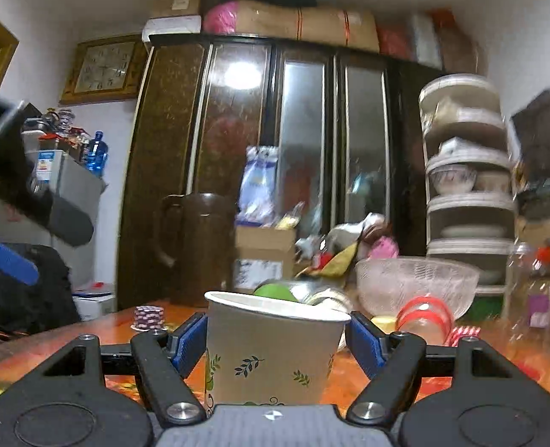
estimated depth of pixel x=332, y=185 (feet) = 4.4
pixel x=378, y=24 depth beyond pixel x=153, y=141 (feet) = 0.7
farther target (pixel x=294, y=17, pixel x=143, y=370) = pixel x=294, y=17
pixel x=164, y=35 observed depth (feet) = 4.4
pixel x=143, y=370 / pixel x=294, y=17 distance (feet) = 5.8
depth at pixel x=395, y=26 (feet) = 5.0
